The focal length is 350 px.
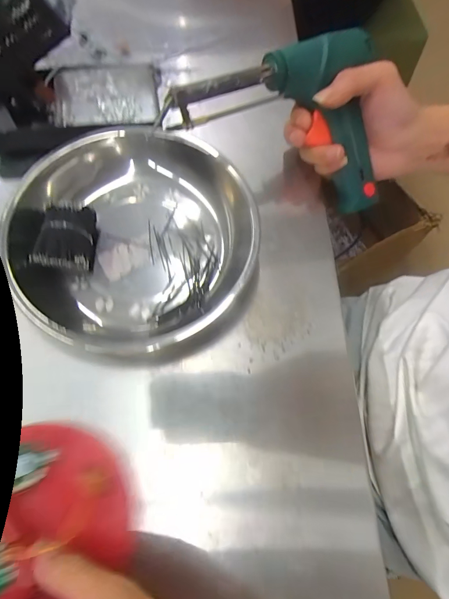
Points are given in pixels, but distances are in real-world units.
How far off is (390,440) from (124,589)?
10.00 inches

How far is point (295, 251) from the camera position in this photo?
0.52 m

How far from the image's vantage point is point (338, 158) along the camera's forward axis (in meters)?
0.29

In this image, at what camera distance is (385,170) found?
12.89 inches

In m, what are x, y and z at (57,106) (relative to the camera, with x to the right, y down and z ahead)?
(-0.161, -0.186, 0.336)

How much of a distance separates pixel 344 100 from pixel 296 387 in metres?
0.41

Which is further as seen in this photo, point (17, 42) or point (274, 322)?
point (274, 322)

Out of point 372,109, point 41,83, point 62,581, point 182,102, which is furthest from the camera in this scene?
point 41,83

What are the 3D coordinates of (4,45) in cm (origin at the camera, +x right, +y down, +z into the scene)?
(-17.1, -19.8, 27.2)

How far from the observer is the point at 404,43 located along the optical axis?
81.0cm

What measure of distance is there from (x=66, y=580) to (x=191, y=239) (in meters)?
0.24

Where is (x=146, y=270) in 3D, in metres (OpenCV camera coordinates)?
(-0.065, -0.025, 0.292)

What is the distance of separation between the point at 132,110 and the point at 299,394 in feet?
1.49

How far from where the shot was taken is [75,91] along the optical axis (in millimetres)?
344

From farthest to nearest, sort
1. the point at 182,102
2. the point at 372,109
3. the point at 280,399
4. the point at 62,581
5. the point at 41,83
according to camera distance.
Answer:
the point at 280,399
the point at 41,83
the point at 372,109
the point at 182,102
the point at 62,581

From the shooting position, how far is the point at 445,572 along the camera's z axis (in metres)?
0.31

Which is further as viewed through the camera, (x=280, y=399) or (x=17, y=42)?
(x=280, y=399)

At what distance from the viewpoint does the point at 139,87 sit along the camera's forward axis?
1.147 ft

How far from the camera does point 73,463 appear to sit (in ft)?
0.76

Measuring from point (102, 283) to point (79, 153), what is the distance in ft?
0.37

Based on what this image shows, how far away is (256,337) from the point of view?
1.846ft

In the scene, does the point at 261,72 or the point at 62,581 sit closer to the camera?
the point at 62,581

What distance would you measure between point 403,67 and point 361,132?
74.7 cm
